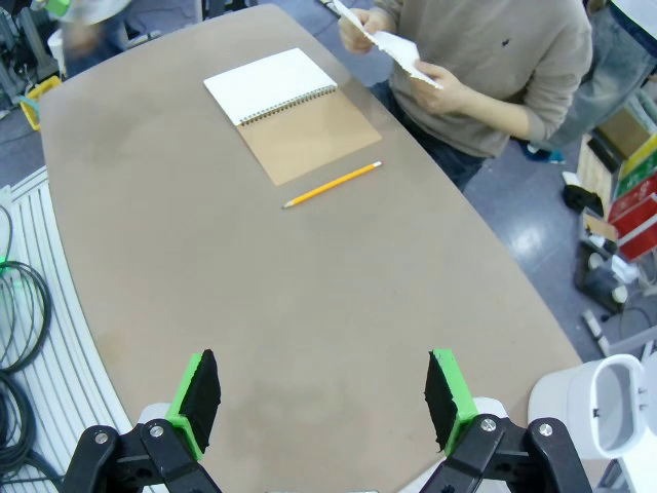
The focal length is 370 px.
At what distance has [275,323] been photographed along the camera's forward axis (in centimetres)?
47.1

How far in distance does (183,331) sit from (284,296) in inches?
5.59

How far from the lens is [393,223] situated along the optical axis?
21.73 inches

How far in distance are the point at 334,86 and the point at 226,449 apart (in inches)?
24.25

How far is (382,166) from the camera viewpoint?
1.941ft

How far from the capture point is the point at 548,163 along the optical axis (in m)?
1.93

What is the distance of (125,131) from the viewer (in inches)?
22.16

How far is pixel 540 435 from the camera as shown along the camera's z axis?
0.256 ft

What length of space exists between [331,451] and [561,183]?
211.4 centimetres

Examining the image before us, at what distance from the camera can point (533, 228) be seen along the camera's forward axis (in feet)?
5.62

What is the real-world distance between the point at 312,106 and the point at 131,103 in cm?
34.1

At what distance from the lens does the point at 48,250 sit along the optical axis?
605 millimetres

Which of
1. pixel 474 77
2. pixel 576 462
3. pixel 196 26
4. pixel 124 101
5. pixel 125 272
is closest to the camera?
pixel 576 462

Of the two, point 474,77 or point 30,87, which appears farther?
point 30,87

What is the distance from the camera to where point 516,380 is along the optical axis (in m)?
0.47

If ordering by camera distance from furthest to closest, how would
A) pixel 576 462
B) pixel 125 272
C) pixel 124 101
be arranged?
pixel 124 101 → pixel 125 272 → pixel 576 462

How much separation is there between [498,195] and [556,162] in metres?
0.62

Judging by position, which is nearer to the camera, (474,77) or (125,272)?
(125,272)

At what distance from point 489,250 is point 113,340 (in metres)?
0.57

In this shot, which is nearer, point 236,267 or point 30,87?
point 236,267

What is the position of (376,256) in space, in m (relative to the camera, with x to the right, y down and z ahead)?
(0.067, 0.001, 0.527)

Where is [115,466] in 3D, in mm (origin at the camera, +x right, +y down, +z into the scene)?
(-58, 57, 78)

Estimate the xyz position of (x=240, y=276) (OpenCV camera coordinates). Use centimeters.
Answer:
(-11.7, 2.9, 49.0)
